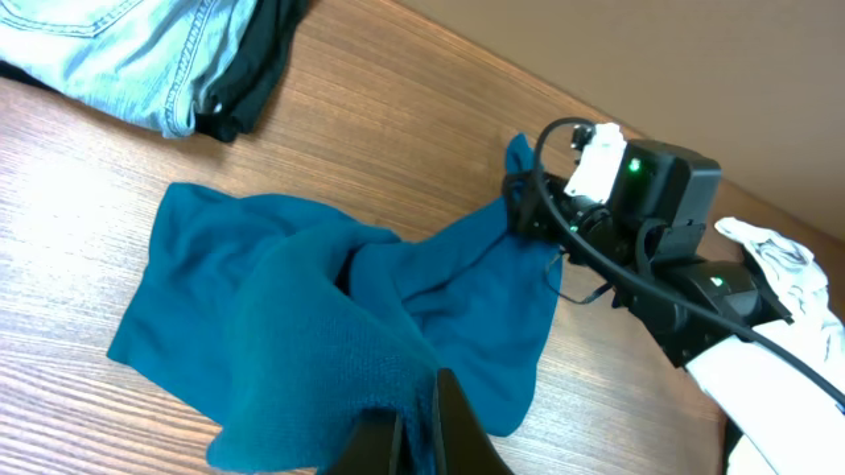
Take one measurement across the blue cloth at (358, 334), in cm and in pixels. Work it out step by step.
Physical span ≈ 41.7 cm
Opposite edges: (122, 322), (542, 345)
Span in pixels = √((542 − 122)² + (345 − 322)²) = 421 px
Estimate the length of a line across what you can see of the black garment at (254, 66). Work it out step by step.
Physical span ≈ 4.8 cm
Opposite edges: (235, 56), (279, 80)
Span in pixels = √((279 − 235)² + (80 − 56)²) = 50 px
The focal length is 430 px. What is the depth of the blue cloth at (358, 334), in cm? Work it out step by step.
Depth = focal length × physical span / span in pixels = 430 × 41.7 / 421 = 42.6 cm
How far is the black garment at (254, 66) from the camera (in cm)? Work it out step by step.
Depth = focal length × physical span / span in pixels = 430 × 4.8 / 50 = 41.3 cm
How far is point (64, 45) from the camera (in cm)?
34.0
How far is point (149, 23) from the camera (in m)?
0.360
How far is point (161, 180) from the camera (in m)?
0.400
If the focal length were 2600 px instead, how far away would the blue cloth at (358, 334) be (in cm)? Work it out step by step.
Depth = focal length × physical span / span in pixels = 2600 × 41.7 / 421 = 257.5 cm
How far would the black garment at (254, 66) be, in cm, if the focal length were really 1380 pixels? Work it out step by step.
Depth = focal length × physical span / span in pixels = 1380 × 4.8 / 50 = 132.5 cm
